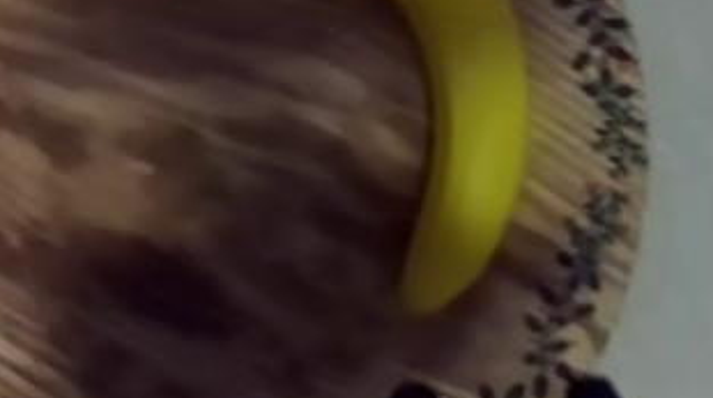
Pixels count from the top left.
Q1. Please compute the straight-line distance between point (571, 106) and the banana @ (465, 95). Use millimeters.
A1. The segment joining point (571, 106) and the banana @ (465, 95) has a length of 51 millimeters.

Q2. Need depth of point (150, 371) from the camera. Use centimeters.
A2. From the lens, point (150, 371) is about 28.3 centimeters away.

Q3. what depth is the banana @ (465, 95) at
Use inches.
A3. Measured from the camera, the banana @ (465, 95) is 10.6 inches away.

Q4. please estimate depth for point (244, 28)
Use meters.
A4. From the viewpoint of this photo, point (244, 28) is 0.292 meters away.

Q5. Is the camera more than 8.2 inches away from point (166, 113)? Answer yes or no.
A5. Yes

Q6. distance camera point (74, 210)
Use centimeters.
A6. Along the camera's viewing axis, point (74, 210) is 28.1 centimeters out.

